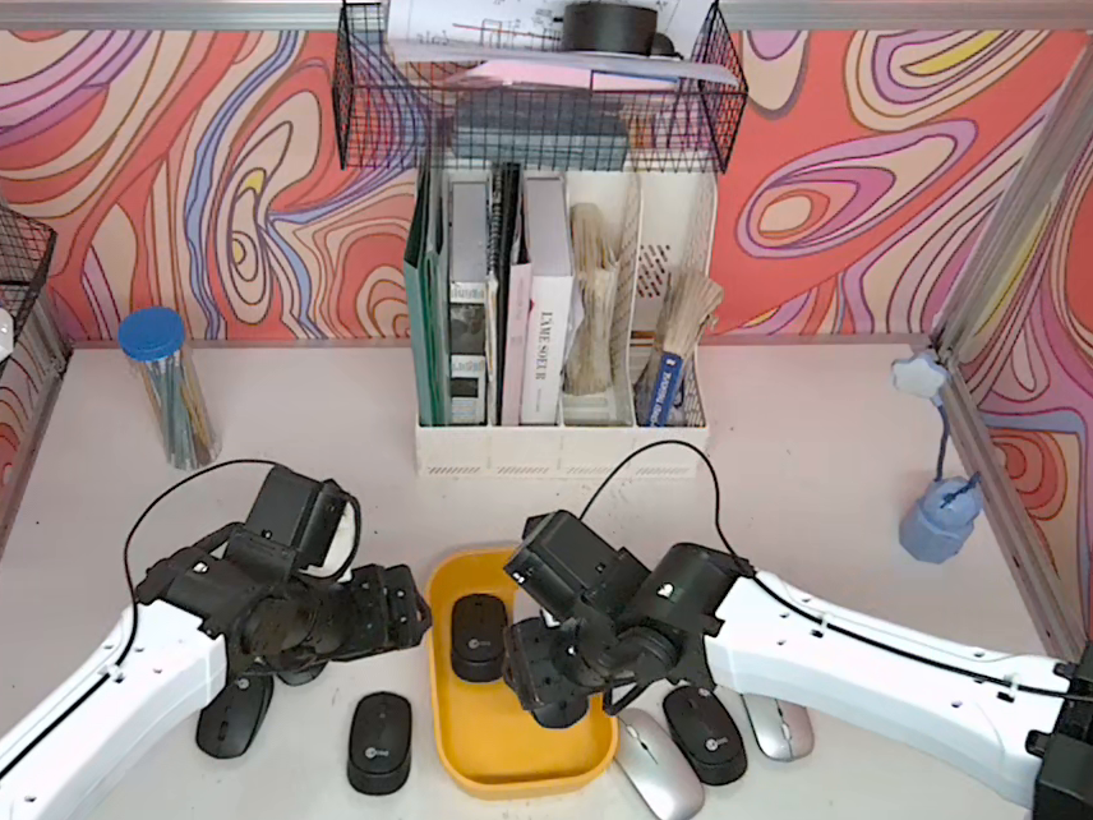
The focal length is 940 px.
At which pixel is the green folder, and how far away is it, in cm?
(428, 270), 88.3 cm
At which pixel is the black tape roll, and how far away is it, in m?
(589, 28), 0.840 m
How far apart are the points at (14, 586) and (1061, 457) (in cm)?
118.1
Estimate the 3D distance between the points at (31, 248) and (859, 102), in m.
0.87
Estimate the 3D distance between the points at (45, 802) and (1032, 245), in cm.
116.4
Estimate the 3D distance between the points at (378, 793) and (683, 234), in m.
0.71
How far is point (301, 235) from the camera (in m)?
1.15
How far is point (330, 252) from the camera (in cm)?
116.4
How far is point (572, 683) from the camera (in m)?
0.72
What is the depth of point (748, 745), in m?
0.89
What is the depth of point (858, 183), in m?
1.10
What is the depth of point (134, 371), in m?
0.97
